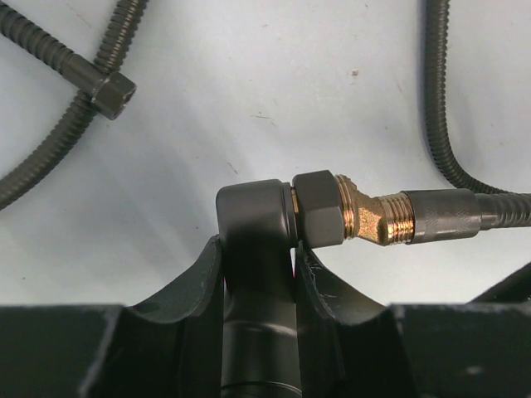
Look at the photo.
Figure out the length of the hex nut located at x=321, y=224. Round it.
1 inch
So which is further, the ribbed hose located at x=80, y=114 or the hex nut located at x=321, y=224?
The ribbed hose
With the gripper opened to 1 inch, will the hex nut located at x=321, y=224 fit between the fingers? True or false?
True
